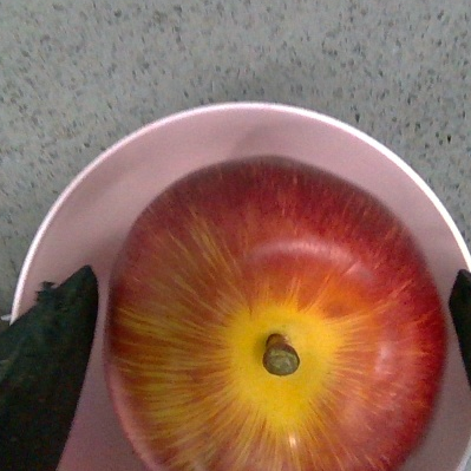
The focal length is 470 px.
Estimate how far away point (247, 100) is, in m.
0.183
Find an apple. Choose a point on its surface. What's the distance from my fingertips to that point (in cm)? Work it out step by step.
Where the fingertips would meet: pixel (273, 285), depth ≈ 10.2 cm
Apple: pixel (276, 353), depth ≈ 8.3 cm
Ahead = object depth - fingertip depth = 8.3 - 10.2 = -1.9 cm
Right of the fingertips ≈ -0.1 cm
Down from the fingertips ≈ 0.9 cm
Distance = √(ahead² + right² + down²) = √((-1.9)² + (-0.1)² + 0.9²) = 2.1 cm
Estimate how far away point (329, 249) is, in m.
0.087
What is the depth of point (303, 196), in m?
0.090
